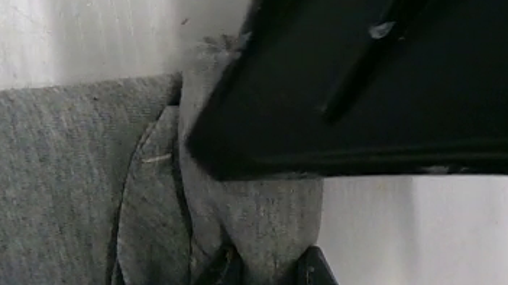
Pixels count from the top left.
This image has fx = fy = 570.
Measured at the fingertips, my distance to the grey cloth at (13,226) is 0.062 m.
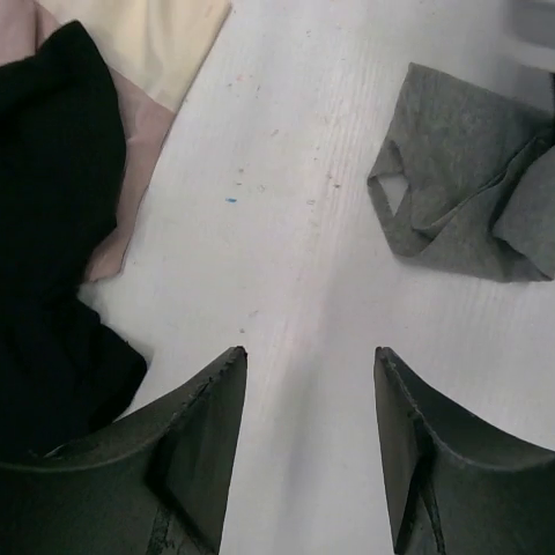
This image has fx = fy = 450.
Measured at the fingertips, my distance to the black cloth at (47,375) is 0.199 m.
